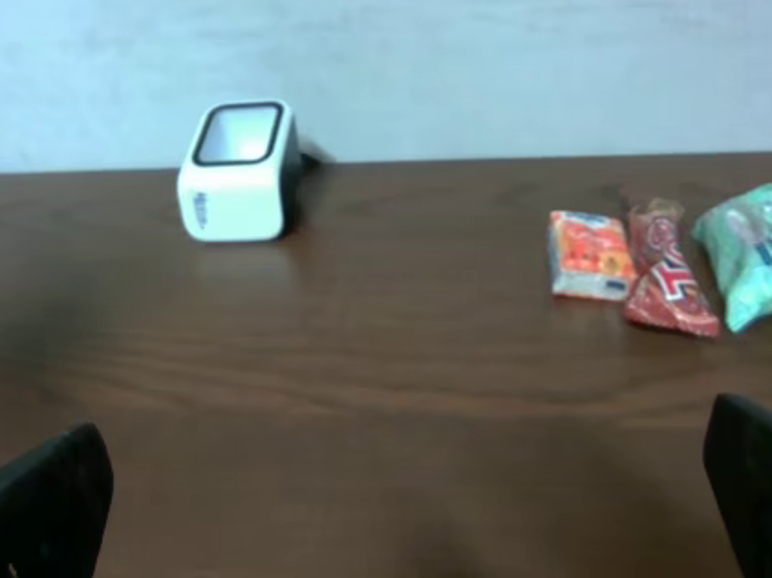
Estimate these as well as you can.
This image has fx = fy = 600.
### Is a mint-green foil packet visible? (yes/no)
yes

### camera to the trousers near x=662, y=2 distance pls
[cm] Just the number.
not visible

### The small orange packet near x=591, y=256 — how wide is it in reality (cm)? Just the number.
5.2

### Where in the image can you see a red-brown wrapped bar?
x=664, y=269

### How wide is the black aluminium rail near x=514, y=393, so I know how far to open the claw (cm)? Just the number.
black aluminium rail not found

